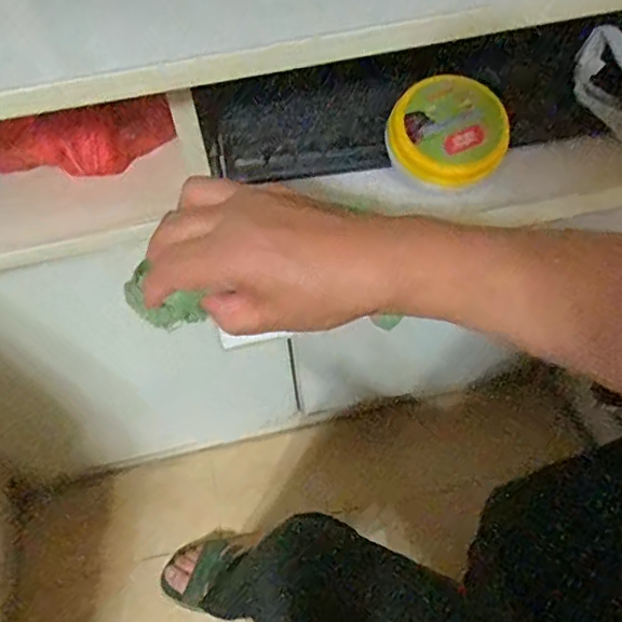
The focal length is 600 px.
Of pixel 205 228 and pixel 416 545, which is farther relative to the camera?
pixel 416 545

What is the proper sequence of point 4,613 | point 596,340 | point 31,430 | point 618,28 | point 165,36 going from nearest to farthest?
point 596,340 < point 618,28 < point 165,36 < point 4,613 < point 31,430

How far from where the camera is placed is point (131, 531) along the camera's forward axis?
3.299ft

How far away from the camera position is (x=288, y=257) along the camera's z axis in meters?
0.31

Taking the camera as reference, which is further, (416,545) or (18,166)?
(416,545)

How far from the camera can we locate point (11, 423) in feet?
3.15

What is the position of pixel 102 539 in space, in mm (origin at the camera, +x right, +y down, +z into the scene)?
(-342, 374, 988)

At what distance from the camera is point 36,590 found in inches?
35.77

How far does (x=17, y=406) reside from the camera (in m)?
0.97

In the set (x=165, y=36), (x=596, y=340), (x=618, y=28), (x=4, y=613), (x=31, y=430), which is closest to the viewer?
(x=596, y=340)

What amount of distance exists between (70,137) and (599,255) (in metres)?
0.46

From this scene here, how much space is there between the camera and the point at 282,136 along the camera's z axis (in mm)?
504

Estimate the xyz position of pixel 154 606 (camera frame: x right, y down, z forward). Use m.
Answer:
(-0.240, 0.454, 0.928)

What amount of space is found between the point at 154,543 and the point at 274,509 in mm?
207

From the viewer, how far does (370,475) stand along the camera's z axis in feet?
3.37

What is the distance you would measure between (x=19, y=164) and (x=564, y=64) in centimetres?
50.3

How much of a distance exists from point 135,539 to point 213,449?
190 mm

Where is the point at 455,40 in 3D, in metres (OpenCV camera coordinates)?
(0.096, -0.181, 0.404)

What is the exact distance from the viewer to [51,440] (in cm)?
99.2

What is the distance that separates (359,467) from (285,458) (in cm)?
12.7

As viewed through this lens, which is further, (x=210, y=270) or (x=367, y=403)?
(x=367, y=403)

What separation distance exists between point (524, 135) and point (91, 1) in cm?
39.8

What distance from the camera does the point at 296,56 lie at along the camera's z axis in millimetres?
392
